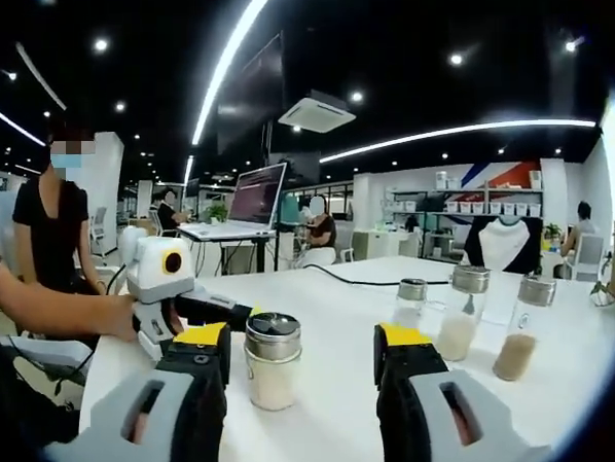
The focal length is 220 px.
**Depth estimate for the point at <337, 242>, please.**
271.7 centimeters

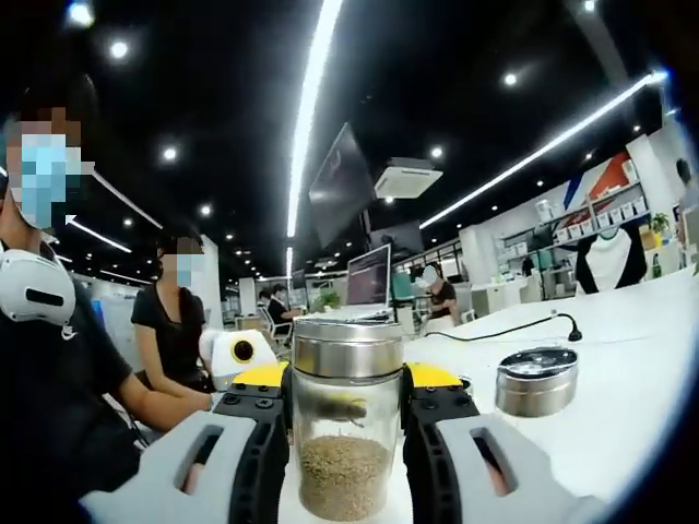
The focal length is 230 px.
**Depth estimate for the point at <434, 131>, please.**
260.4 centimeters

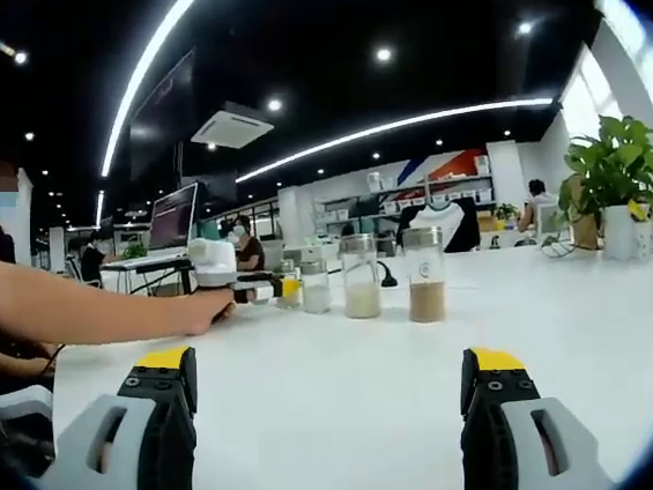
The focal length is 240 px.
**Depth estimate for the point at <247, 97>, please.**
276.6 centimeters

